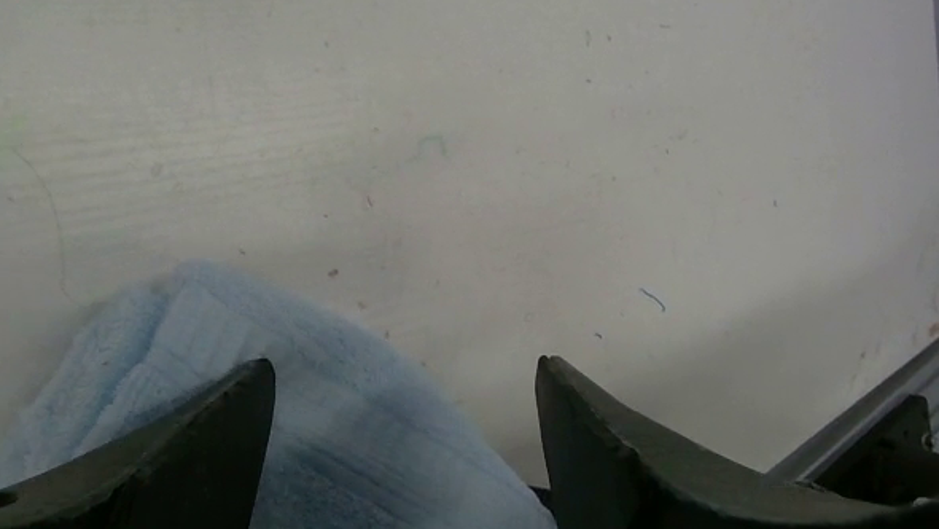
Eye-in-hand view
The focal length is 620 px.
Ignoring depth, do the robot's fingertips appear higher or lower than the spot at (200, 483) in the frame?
Higher.
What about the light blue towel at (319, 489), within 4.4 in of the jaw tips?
Yes.
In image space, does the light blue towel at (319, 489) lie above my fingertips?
No.
